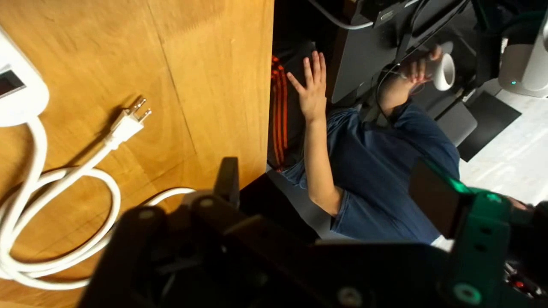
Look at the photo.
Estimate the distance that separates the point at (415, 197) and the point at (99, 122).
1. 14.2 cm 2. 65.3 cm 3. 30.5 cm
3.
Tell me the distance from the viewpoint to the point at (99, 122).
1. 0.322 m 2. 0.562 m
1.
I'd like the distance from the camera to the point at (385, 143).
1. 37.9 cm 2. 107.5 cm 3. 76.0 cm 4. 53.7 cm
2.
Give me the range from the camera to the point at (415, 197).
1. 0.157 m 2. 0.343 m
1.
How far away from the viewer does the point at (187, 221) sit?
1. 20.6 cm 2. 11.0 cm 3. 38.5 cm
2.
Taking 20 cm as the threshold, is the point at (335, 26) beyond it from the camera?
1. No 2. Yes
2.
